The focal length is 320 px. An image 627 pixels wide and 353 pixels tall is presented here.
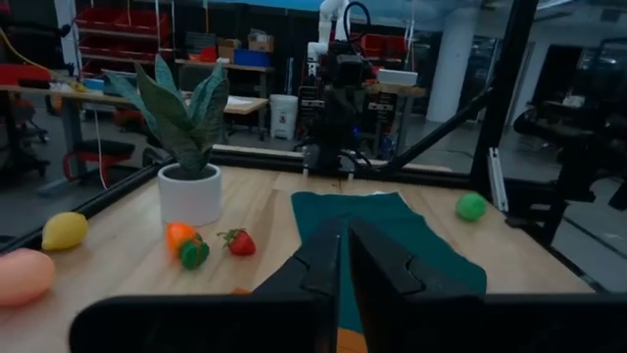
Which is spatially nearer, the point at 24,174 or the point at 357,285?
the point at 357,285

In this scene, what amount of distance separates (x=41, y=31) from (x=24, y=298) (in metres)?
3.160

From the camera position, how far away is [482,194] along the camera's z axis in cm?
74.6

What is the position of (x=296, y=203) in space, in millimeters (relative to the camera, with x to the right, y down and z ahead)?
(-36, 44, 594)

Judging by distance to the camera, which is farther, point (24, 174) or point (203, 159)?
point (24, 174)

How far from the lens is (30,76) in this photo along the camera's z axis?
2206 mm

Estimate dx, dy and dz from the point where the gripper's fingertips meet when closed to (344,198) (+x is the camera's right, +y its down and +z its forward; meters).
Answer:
(0.047, 0.018, 0.522)

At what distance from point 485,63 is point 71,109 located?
5269 mm

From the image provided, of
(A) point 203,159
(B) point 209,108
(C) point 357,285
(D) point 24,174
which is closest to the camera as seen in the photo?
(C) point 357,285

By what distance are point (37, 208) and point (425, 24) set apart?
16.485ft

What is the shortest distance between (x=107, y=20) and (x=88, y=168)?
240.0cm

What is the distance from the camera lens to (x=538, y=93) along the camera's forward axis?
15.792 ft

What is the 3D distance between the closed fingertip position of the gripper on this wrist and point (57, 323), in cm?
33.5

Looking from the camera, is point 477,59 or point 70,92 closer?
point 70,92

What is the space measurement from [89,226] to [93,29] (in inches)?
185.74

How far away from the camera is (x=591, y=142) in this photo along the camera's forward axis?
764mm

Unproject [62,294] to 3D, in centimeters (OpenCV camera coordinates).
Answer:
(-26.7, 12.1, 33.0)

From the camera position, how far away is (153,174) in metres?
0.657

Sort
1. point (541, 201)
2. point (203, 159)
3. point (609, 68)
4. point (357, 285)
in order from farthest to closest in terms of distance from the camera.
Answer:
point (609, 68) → point (541, 201) → point (203, 159) → point (357, 285)

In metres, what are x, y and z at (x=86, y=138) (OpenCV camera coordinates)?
(-2.133, -0.382, 2.928)

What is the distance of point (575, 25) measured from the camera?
14.591 feet

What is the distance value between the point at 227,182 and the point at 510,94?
2.126 ft

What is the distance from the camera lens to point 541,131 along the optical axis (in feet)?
2.873

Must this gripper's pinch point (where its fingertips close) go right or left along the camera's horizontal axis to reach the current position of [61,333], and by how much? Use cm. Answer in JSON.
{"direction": "left", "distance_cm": 24.2}

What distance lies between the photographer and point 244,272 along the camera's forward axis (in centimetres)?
39.4

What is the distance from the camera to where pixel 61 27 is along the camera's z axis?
2.658 meters

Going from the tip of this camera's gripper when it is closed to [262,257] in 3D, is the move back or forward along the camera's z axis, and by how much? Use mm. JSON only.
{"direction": "forward", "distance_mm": 318}
